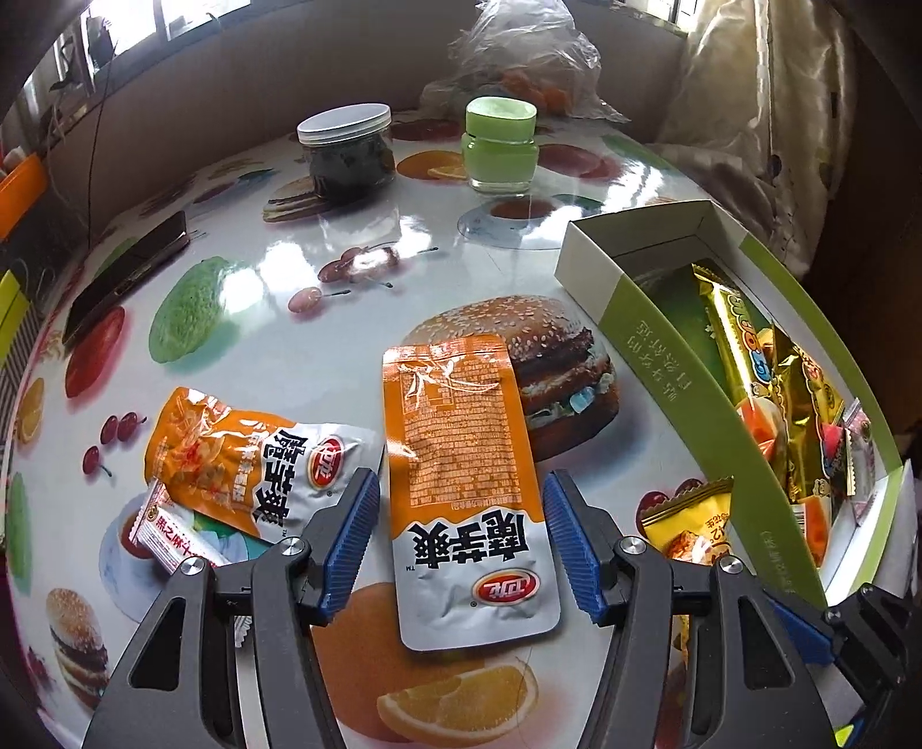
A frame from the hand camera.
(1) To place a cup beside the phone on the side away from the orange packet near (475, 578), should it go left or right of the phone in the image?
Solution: left
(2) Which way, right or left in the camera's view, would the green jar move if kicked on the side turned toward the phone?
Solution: right
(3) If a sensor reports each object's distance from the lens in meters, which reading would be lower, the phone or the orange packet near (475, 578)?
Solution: the orange packet
